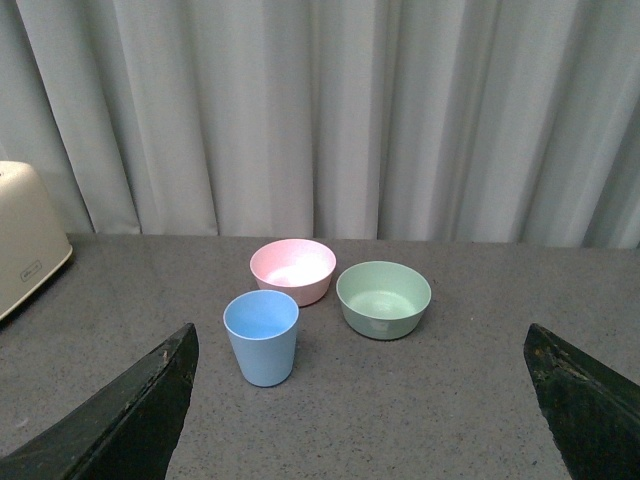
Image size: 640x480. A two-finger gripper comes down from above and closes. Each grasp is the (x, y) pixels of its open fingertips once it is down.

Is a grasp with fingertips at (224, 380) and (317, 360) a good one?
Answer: No

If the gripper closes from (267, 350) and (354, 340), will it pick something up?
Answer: No

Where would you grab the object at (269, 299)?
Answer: [[220, 338], [305, 328]]

